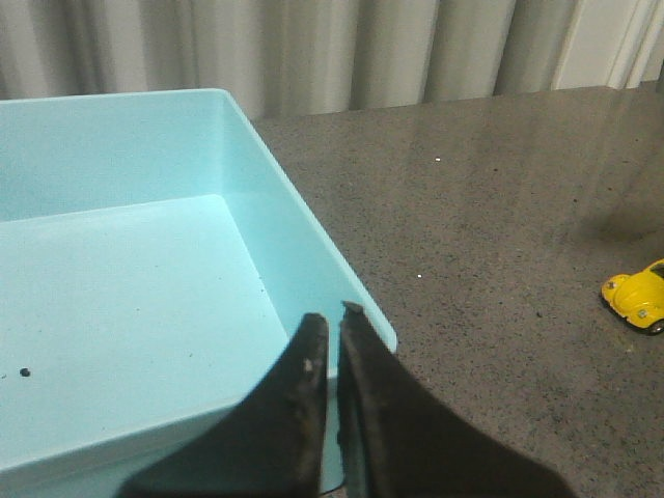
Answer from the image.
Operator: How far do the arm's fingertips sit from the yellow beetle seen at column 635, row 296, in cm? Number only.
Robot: 34.1
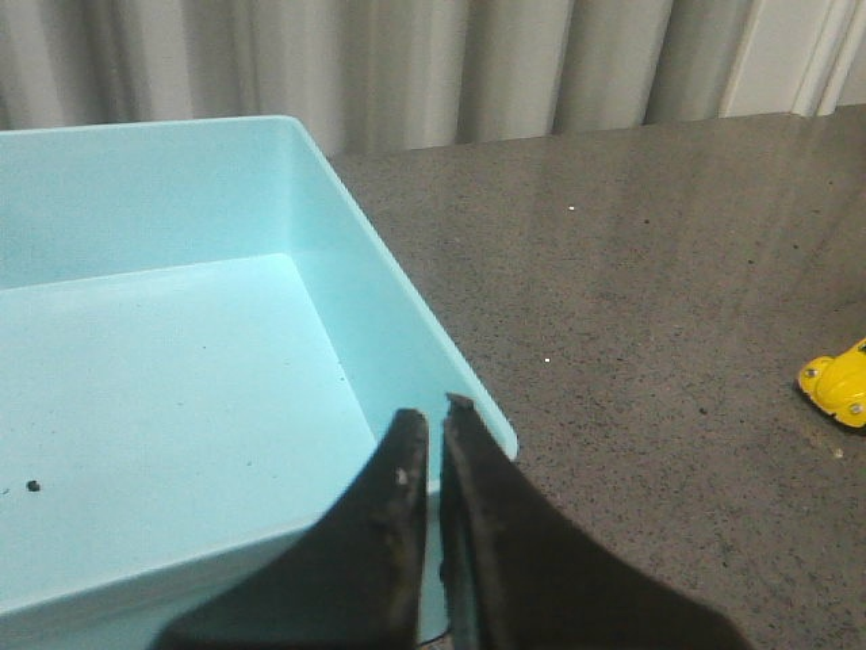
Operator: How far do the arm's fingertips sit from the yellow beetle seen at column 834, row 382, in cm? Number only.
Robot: 34.3
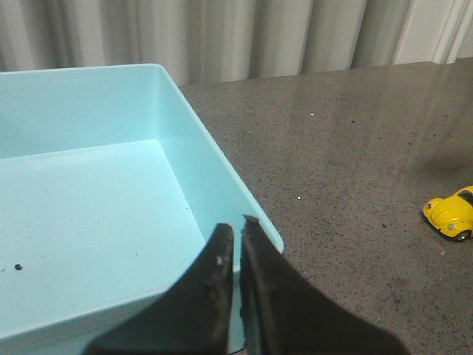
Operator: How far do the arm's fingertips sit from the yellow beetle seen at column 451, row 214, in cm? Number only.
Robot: 33.7
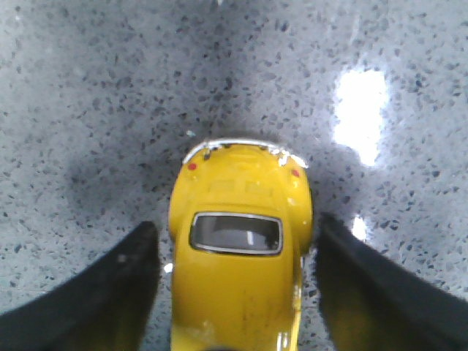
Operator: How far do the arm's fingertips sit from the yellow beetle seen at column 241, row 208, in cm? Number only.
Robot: 2.9
